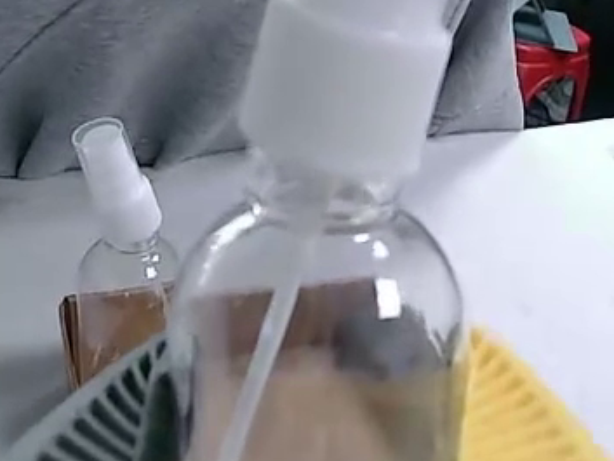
From where this photo was taken, how far away is the spot at pixel x=122, y=239?
The spot at pixel x=122, y=239 sits about 0.282 meters away.

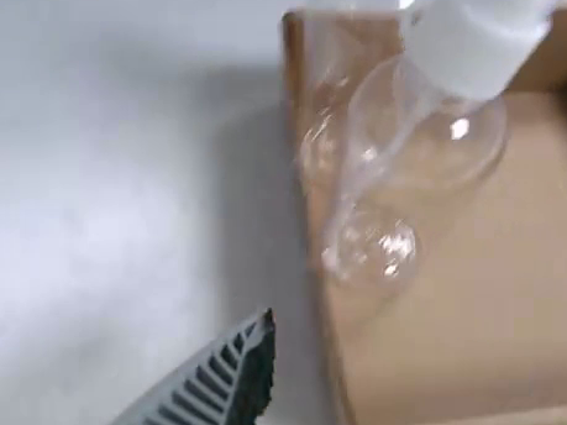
From where this photo was taken, how far away is the spot at pixel x=526, y=197?
The spot at pixel x=526, y=197 sits about 0.231 meters away.

